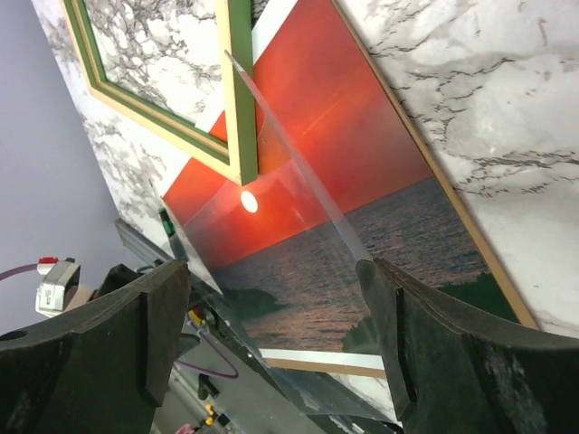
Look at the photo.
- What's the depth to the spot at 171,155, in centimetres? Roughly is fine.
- Looks like 45 cm.
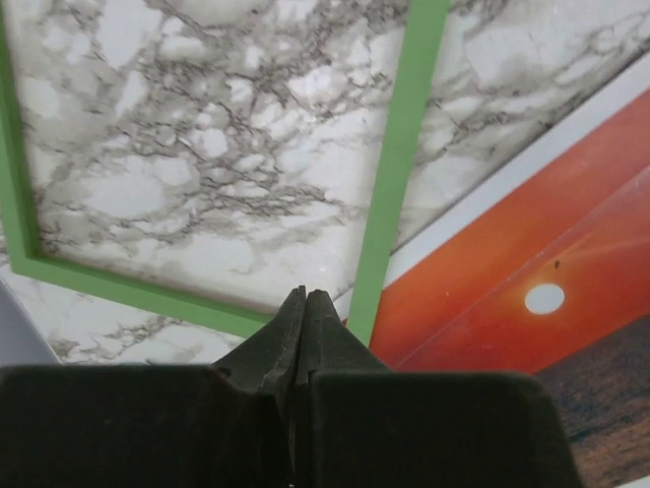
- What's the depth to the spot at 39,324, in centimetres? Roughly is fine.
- Looks like 42 cm.
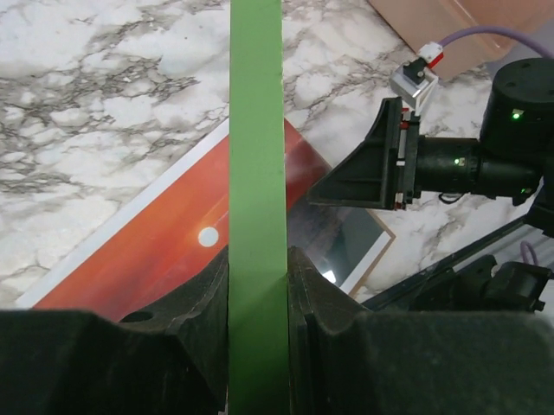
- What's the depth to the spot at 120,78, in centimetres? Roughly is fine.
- Looks like 43 cm.
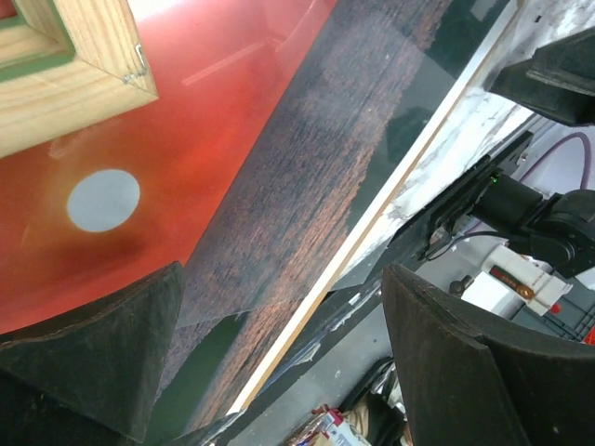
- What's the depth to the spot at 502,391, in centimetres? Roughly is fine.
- Looks like 6 cm.
